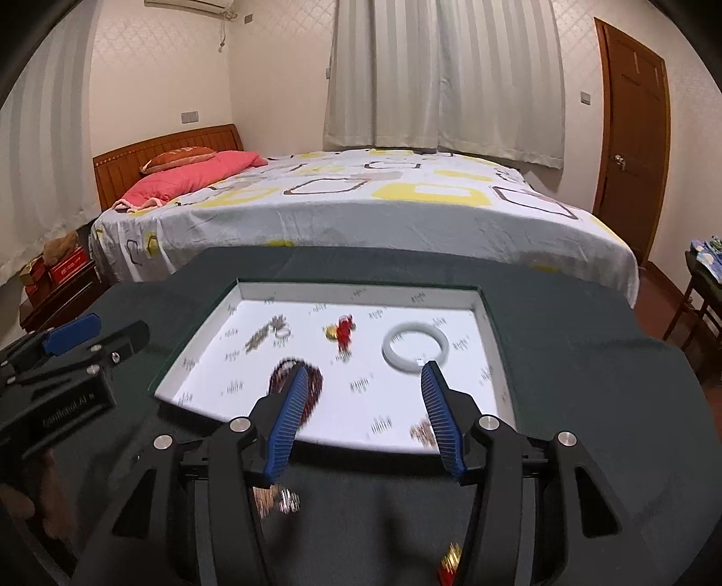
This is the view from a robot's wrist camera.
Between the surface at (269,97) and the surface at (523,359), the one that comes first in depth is the surface at (523,359).
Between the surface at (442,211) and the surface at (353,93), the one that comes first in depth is the surface at (442,211).
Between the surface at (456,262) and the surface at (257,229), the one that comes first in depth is the surface at (456,262).
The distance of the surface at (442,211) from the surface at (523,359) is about 328 mm.
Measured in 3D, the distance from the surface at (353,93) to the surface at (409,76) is 398 mm.
